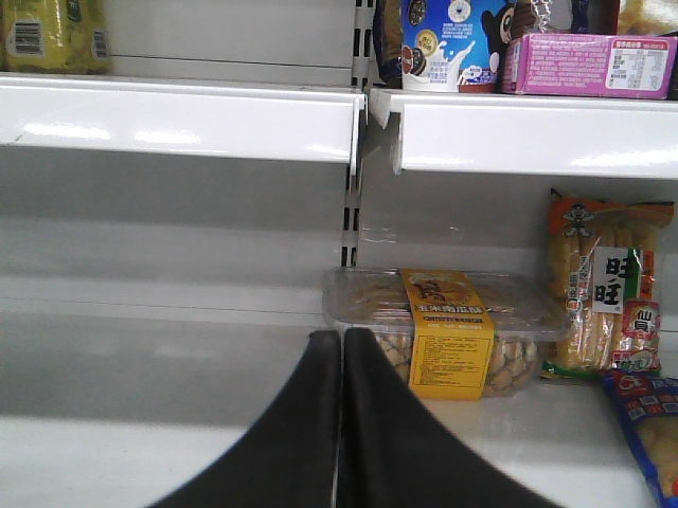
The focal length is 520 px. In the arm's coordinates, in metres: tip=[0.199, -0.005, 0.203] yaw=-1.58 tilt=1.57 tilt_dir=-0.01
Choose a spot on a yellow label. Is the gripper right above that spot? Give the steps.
Yellow label: pixel (445, 329)
Spot straight below the gripper: below the picture
Offset right in the picture ≈ 0.112 m
Offset up in the picture ≈ 0.313 m
Picture right, in the arm's axes = (cos(yaw), sin(yaw)) = (cos(-1.58), sin(-1.58)) = (-0.009, -1.000)
Picture up, in the arm's axes = (-sin(yaw), cos(yaw)) = (1.000, -0.009)
Move = offset right · picture right + offset up · picture up = 0.112 · (-0.009, -1.000) + 0.313 · (1.000, -0.009) = (0.312, -0.115) m
Target = tip + move = (0.199, -0.005) + (0.312, -0.115) = (0.511, -0.120) m
Distance to move = √(0.312² + (-0.115)²) = 0.333 m
Lined up (within 0.02 m)? 0.333 ≥ 0.02, so no
